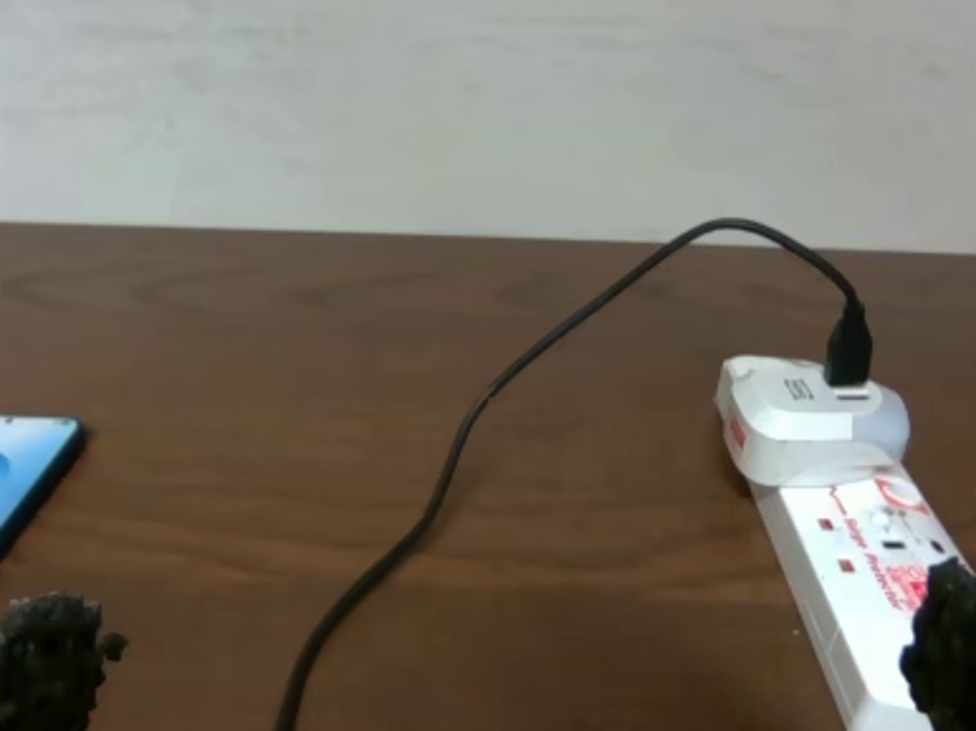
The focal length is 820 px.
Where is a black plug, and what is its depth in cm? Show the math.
Pixel: (850, 342)
Edge pixels: (848, 302), (848, 385)
Apparent span = 385 − 302 = 83 px
True span ≈ 3.5 cm
Distance from the camera = focal length × true span / apparent span = 820 × 3.5 / 83 = 34.6 cm
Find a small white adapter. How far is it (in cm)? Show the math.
Pixel: (817, 438)
Edge pixels: (786, 572), (930, 510)
Apparent span = √((930 − 786)² + (572 − 510)²) = 157 px
True span ≈ 6.3 cm
Distance from the camera = focal length × true span / apparent span = 820 × 6.3 / 157 = 32.9 cm
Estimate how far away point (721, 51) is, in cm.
55.3
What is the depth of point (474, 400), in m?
0.433
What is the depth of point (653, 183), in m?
0.601
